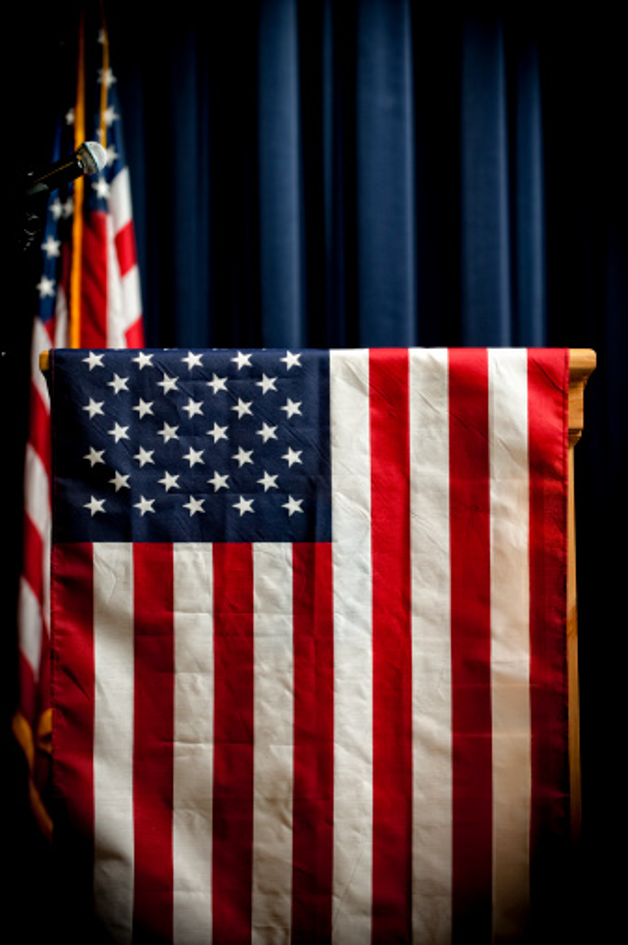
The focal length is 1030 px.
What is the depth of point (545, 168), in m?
2.44
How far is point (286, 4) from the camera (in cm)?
231.0
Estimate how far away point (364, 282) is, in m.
2.35
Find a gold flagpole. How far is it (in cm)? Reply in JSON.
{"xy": [77, 196], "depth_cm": 223.6}
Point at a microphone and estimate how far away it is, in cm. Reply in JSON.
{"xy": [68, 170], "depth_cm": 168.1}
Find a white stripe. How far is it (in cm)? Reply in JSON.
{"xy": [511, 645], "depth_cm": 177.0}
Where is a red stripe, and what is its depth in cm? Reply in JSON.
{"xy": [550, 619], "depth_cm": 177.4}
